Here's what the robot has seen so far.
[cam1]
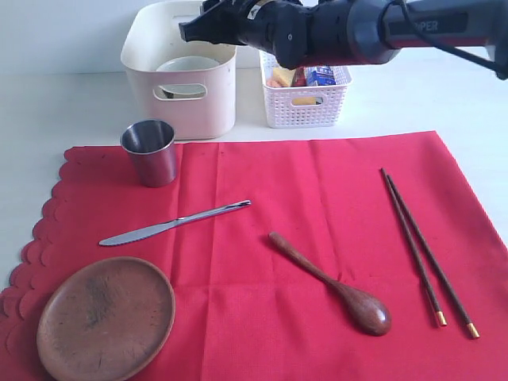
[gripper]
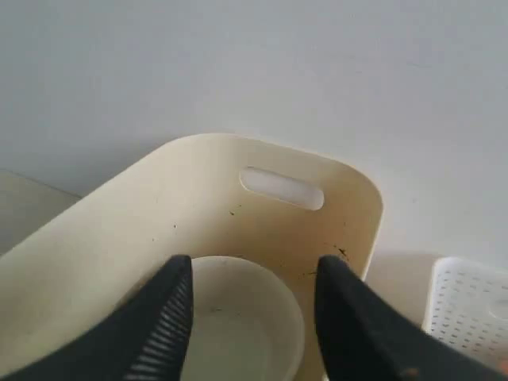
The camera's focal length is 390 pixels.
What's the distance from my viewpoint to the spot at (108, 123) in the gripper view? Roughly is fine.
38 centimetres.
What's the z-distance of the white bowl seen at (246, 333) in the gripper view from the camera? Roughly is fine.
32 centimetres.
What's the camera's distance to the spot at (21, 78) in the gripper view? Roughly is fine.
40 centimetres.
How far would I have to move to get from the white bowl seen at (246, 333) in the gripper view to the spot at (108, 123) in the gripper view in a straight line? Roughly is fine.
23 centimetres.
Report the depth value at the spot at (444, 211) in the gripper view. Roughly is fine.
28 centimetres.
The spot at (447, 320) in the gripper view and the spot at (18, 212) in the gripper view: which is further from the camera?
The spot at (18, 212) in the gripper view.
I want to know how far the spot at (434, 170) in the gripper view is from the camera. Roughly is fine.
27 centimetres.
